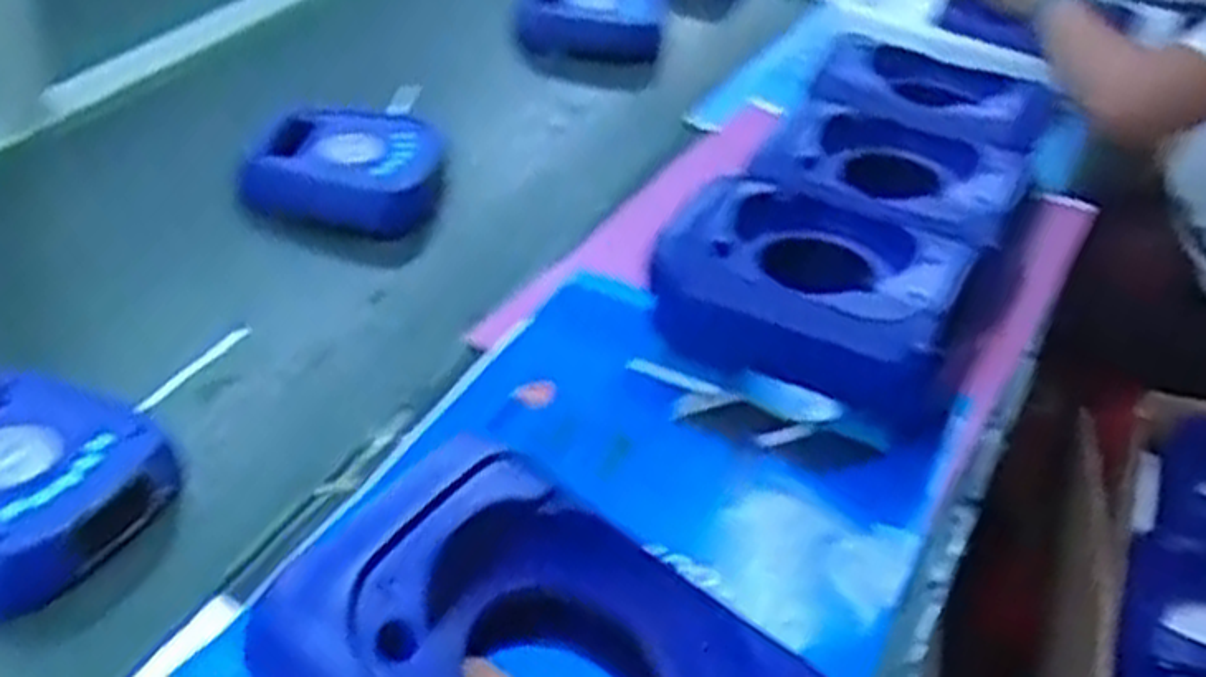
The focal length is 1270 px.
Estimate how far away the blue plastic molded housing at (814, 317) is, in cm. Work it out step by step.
Edge pixels: (652, 250), (943, 335)
True span: about 23.3 cm
Span in pixels = sqrt((943 - 652)^2 + (335 - 250)^2) = 303 px
Distance from the camera = focal length * true span / span in pixels = 1270 * 23.3 / 303 = 97.7 cm
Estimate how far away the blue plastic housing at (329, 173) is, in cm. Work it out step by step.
Edge pixels: (245, 159), (439, 197)
True span: about 17.5 cm
Span in pixels = sqrt((439 - 245)^2 + (197 - 159)^2) = 198 px
Distance from the camera = focal length * true span / span in pixels = 1270 * 17.5 / 198 = 112.2 cm
